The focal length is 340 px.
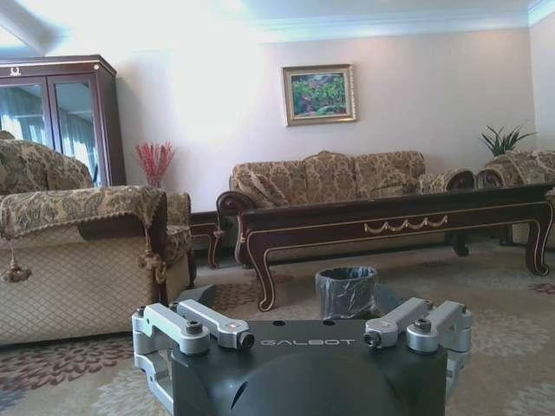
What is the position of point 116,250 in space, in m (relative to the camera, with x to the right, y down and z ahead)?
(-0.677, 0.159, 1.423)

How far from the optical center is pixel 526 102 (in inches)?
156.32

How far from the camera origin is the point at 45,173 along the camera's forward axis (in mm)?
1729

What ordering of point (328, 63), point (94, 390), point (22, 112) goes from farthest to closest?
point (328, 63), point (22, 112), point (94, 390)

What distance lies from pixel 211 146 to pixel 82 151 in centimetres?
123.5

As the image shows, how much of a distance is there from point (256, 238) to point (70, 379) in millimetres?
919

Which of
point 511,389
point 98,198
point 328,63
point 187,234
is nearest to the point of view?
point 511,389

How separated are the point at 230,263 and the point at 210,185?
975 millimetres

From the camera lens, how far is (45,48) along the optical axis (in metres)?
3.527

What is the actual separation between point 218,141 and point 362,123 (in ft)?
5.260

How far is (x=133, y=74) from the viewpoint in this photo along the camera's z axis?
361.6cm

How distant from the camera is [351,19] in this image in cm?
376.6

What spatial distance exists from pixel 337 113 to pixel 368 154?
0.582m

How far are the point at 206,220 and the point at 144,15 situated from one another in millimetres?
2212

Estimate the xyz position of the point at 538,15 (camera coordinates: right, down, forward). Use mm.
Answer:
(2929, -2235, 3834)

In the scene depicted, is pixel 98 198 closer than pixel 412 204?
Yes

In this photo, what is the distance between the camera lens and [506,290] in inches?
65.14

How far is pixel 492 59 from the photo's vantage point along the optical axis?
3.930m

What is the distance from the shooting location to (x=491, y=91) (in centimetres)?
393.3

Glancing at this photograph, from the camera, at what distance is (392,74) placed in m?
3.838

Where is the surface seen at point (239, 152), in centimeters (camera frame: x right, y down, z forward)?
(-42.3, -65.2, 372.6)

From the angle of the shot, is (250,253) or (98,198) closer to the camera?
(98,198)

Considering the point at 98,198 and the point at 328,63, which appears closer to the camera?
the point at 98,198
